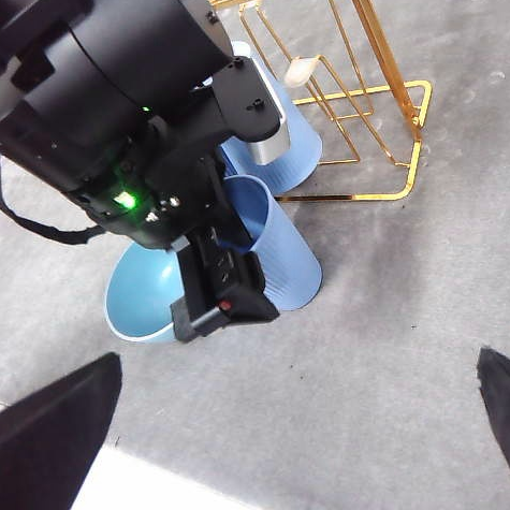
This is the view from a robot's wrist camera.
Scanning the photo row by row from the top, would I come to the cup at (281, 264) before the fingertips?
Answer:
yes
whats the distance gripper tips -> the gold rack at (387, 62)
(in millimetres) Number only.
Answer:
299
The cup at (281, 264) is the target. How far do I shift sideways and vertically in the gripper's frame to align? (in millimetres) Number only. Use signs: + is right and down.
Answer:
[-13, 64]
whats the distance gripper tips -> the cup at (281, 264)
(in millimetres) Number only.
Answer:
229
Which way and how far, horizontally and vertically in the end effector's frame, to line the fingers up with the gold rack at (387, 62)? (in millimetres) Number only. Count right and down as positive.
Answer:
[65, -72]
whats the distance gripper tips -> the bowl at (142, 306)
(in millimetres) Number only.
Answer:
381
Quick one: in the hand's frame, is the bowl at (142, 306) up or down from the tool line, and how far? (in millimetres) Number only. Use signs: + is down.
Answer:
149
